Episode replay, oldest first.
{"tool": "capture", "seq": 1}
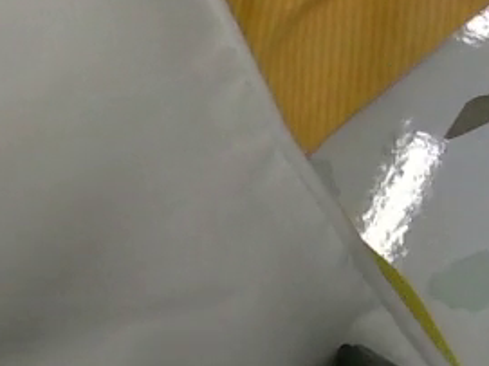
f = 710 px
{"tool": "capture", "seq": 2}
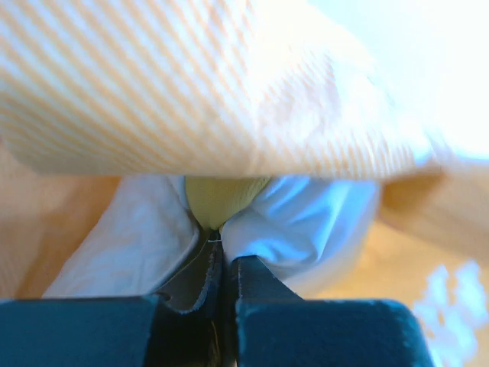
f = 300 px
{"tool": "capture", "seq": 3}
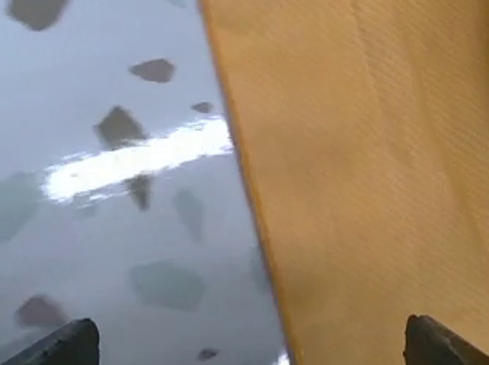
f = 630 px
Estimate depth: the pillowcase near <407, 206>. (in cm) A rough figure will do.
19 centimeters

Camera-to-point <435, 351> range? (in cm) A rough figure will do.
12 centimeters

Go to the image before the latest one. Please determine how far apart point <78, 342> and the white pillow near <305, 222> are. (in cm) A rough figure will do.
9 centimeters

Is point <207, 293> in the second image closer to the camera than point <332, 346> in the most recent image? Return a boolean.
True

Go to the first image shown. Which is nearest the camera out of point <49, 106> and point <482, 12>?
Point <49, 106>

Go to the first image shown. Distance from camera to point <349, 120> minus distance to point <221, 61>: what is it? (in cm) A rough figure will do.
4 centimeters

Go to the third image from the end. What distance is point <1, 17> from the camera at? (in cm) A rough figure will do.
15 centimeters

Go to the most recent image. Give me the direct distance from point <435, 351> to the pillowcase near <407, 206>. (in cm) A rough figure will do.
7 centimeters

